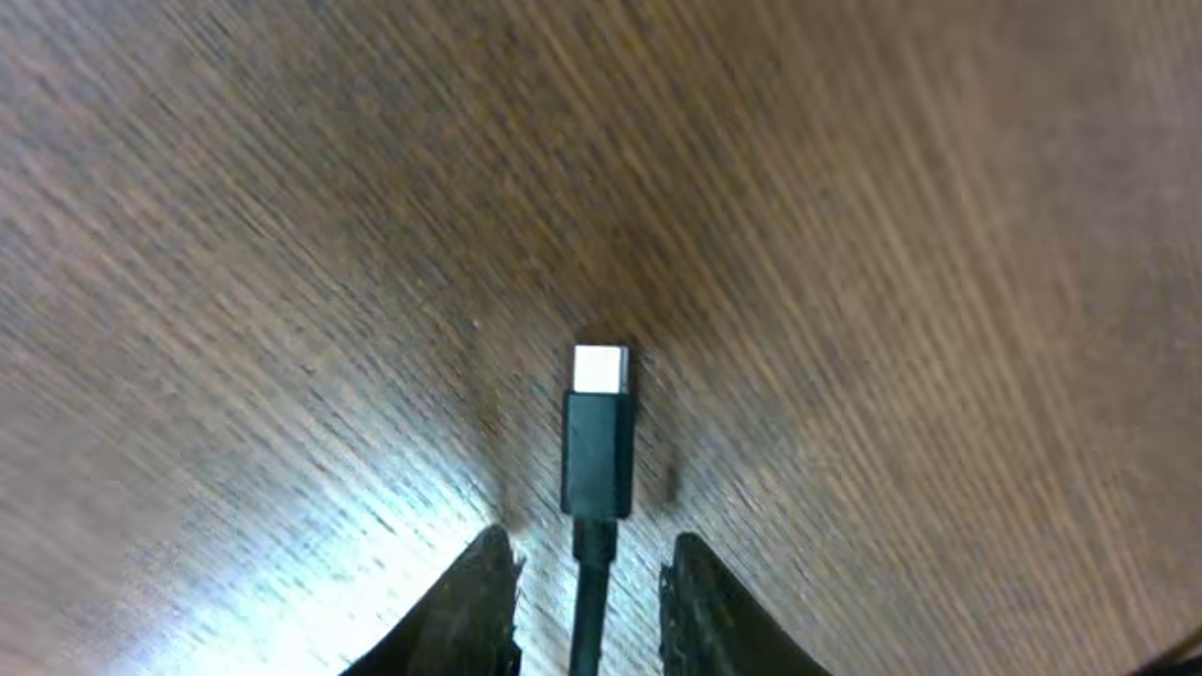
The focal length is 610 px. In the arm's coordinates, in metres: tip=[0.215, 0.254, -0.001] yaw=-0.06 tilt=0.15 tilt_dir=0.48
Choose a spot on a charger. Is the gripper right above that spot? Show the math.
Charger: pixel (598, 423)
Where the gripper would land: (594, 559)
Error right in the image ≈ 0.001 m
Error up in the image ≈ 0.023 m
Image right, in the arm's axes = (cos(yaw), sin(yaw)) = (cos(-0.06), sin(-0.06)) = (0.998, -0.060)
Image up, in the arm's axes = (-sin(yaw), cos(yaw)) = (0.060, 0.998)
Move = error right × image right + error up × image up = 0.001 × (0.998, -0.060) + 0.023 × (0.060, 0.998) = (0.002, 0.023) m
New position = tip + move = (0.215, 0.254) + (0.002, 0.023) = (0.217, 0.277) m
Length of the move = √(0.002² + 0.023²) = 0.023 m
Lined up (within 0.02 m)? 0.023 ≥ 0.02, so no
